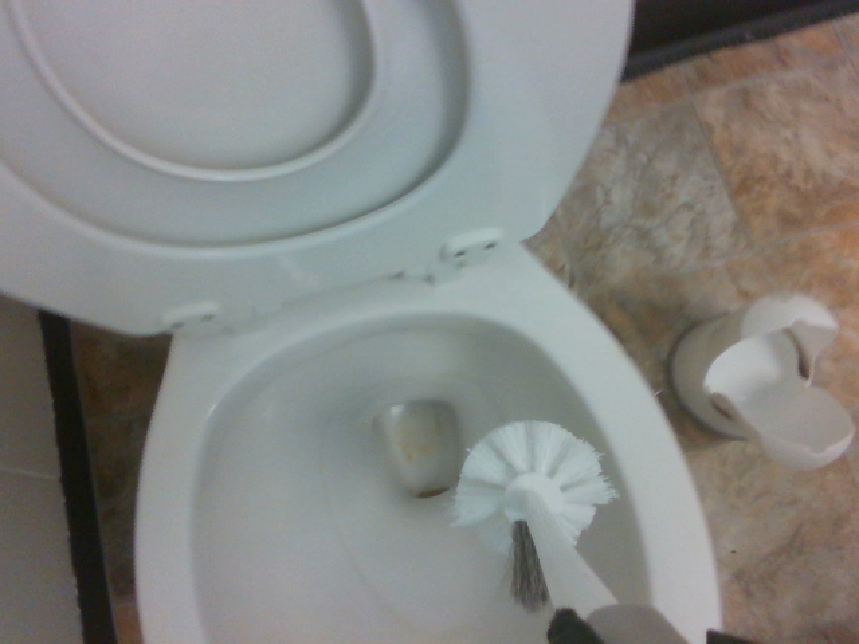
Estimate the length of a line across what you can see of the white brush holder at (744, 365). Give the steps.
Actual size ≈ 13.4 cm
Edge pixels: (747, 304), (771, 458)
Size in the image = √((771 - 747)² + (458 - 304)²) = 156 px
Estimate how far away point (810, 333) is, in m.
0.76
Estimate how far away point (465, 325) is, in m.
0.56
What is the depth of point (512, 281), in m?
0.54
